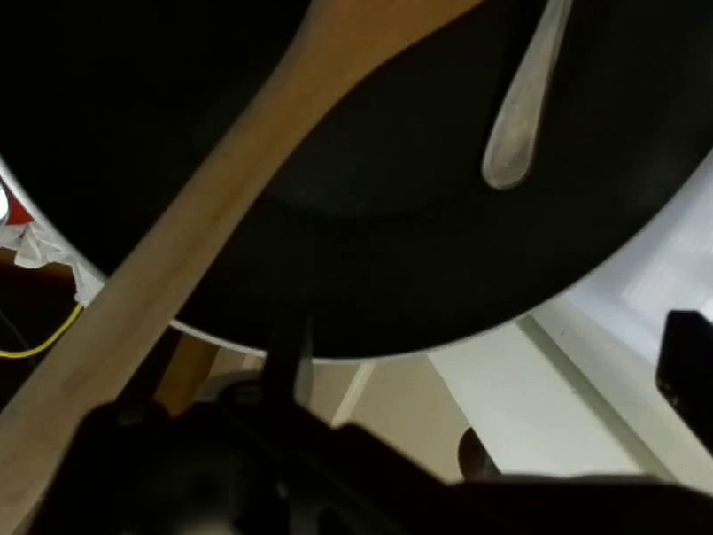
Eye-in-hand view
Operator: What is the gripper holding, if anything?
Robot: Nothing that can be seen
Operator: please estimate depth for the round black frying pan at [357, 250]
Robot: Close to 25.7 centimeters.
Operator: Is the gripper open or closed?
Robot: It looks open
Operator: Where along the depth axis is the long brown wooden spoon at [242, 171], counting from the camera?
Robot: Estimated at 16.9 centimeters.
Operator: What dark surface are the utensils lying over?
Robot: They are over the black inside of a large round pan with a pale rim.
